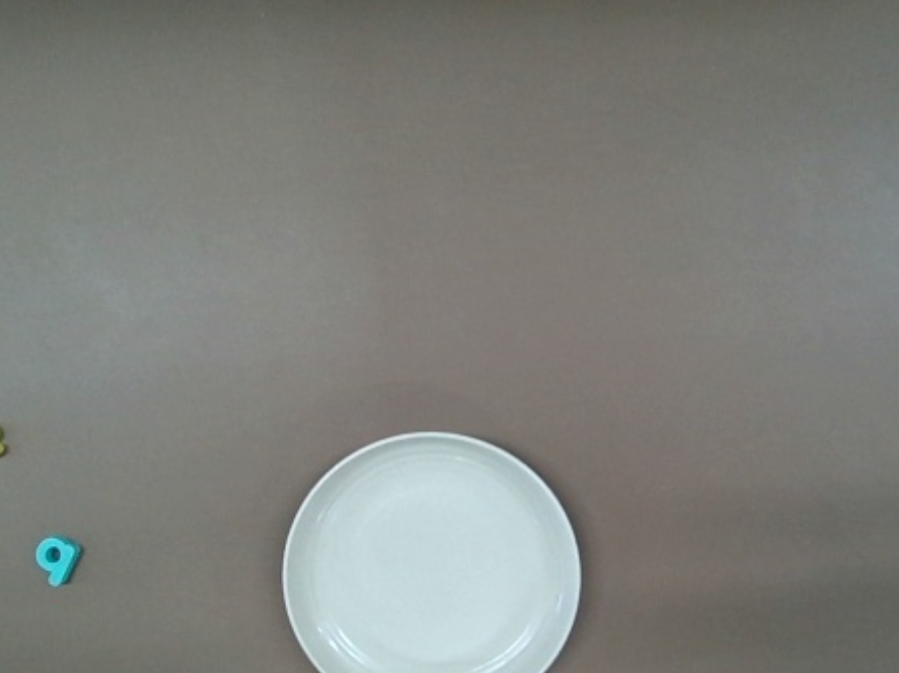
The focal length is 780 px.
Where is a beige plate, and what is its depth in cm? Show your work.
Pixel: (433, 579)
Edges: (282, 577), (582, 577)
Apparent size = 582 − 282 = 300 px
Real size ≈ 20.0 cm
Distance from the camera = focal length × real size / apparent size = 780 × 20.0 / 300 = 52.0 cm
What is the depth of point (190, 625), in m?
0.550
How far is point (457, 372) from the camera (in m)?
0.528
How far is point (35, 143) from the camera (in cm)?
51.5
